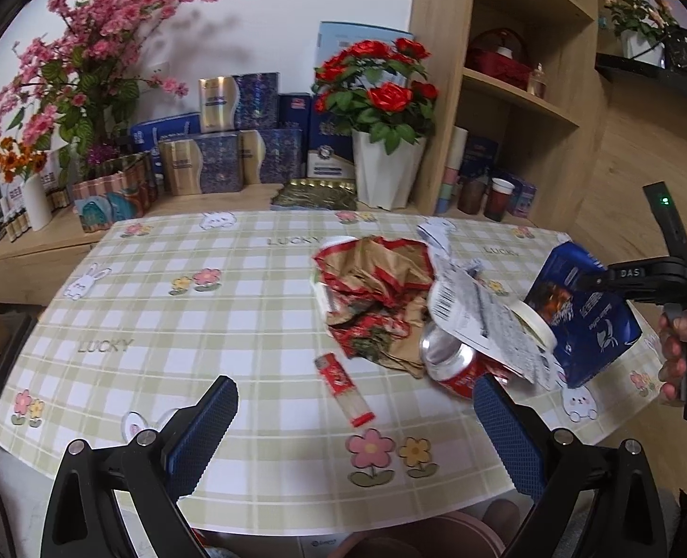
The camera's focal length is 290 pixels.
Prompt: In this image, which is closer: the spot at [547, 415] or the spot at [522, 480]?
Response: The spot at [522, 480]

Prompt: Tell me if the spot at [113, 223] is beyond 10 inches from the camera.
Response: Yes

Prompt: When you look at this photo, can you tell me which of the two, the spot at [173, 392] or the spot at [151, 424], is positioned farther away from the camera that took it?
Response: The spot at [173, 392]

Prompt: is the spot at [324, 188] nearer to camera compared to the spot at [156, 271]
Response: No

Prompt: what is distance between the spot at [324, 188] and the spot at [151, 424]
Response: 27.5 inches

